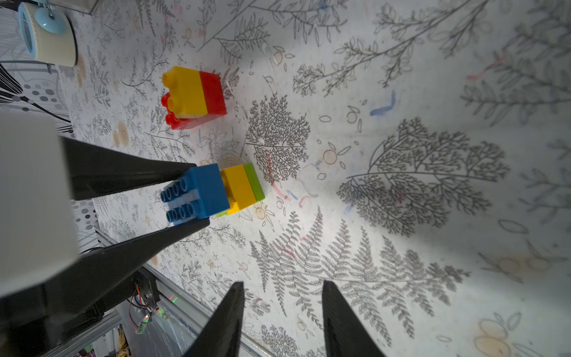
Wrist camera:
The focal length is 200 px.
(1) If a curtain were drawn across the photo starting from the left edge, would the small yellow plastic brick located at column 181, row 79 be hidden before the centre is?
Solution: yes
(2) If someone looks at a mirrored copy of this photo, which side, right or left, should they search for the blue plastic brick located at column 195, row 197?
Solution: right
